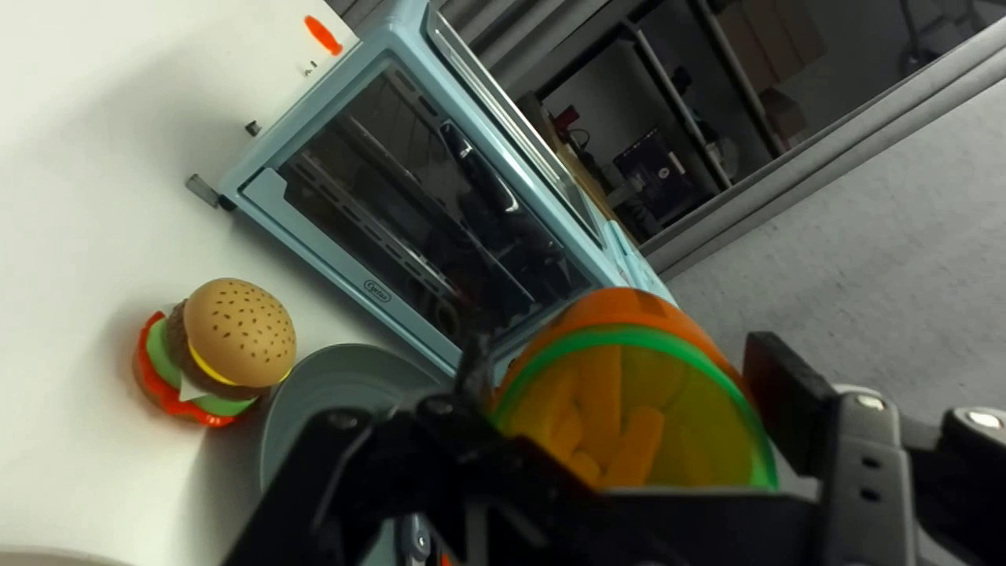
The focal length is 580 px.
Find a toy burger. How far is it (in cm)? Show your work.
Location: (218, 343)
Endpoints: (176, 304), (255, 400)
Span in the image = sqrt((255 - 176)**2 + (400 - 304)**2) = 124 px
Real span ~ 6.4 cm
Distance = focal length * real span / span in the image = 580 * 6.4 / 124 = 29.9 cm
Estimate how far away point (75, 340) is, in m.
0.286
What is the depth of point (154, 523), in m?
0.266
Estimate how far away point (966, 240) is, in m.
1.041
